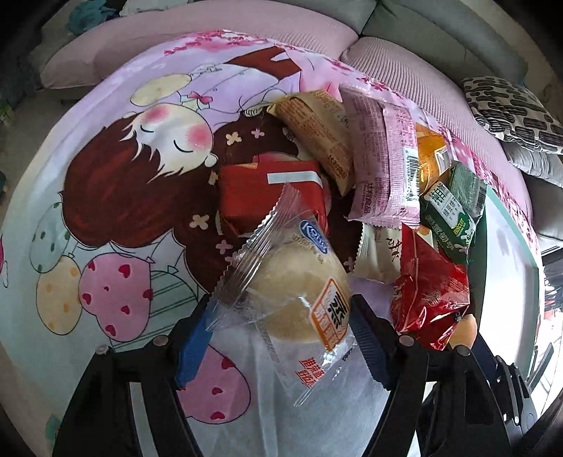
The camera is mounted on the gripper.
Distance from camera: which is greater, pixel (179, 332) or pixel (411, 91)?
Pixel (411, 91)

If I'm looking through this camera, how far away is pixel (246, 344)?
119 millimeters

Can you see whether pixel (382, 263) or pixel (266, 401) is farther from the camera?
Pixel (382, 263)

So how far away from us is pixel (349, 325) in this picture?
101 millimeters

